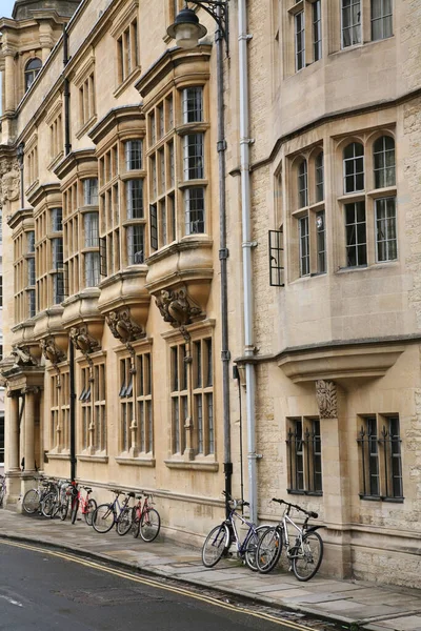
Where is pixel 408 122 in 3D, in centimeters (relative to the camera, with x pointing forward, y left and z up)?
(1531, -282, 275)

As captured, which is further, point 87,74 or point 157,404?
point 87,74

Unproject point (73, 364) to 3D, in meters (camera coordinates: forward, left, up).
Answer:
(30.81, 3.93, -1.40)

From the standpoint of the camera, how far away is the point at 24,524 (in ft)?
94.3

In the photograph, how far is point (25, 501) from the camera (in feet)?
105

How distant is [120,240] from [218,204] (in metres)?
4.91

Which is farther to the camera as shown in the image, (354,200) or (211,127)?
(211,127)

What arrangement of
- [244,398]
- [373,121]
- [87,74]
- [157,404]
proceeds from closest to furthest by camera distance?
[373,121], [244,398], [157,404], [87,74]

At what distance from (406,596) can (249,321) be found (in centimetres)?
619

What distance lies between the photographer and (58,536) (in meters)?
24.7

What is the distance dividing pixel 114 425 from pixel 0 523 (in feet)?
17.0

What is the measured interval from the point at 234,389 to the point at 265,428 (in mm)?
1342

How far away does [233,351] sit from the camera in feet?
65.2

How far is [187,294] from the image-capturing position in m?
21.1

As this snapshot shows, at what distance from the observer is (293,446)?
17906 mm

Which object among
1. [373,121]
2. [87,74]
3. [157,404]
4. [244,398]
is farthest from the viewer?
[87,74]

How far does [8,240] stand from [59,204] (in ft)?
28.3

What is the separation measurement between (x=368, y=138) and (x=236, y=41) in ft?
16.5

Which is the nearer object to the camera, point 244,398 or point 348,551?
point 348,551

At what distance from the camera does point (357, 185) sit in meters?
16.1

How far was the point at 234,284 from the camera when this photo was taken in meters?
19.8

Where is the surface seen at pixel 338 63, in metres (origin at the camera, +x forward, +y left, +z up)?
(16.14, -1.92, 3.78)

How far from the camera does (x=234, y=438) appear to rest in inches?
775
